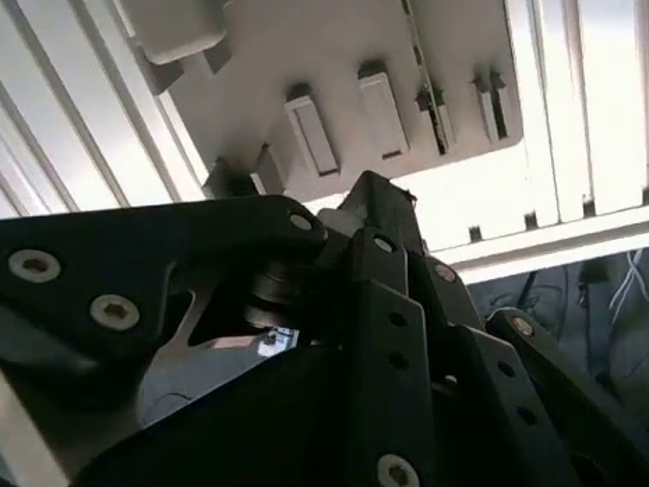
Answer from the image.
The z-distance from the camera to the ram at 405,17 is 314 mm.
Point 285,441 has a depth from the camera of 72 mm.
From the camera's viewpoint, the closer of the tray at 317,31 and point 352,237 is point 352,237.
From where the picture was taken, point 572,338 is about 1486 mm away.
